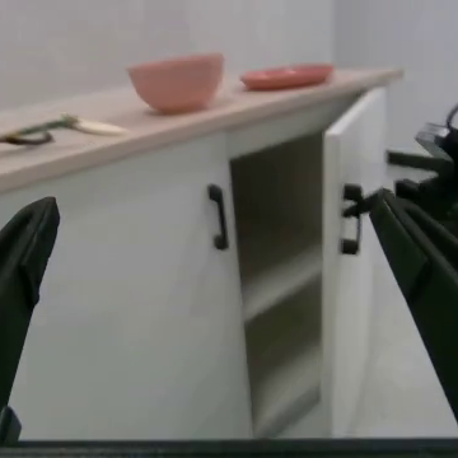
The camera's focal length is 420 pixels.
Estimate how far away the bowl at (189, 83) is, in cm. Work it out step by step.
Real size ≈ 12.7 cm
Edges: (136, 92), (221, 78)
Size in pixels = √((221 - 136)² + (92 - 78)²) = 86 px
Distance from the camera = focal length · real size / size in pixels = 420 · 12.7 / 86 = 62.0 cm
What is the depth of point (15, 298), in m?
0.102
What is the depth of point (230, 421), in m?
0.787
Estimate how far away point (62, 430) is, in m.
0.577
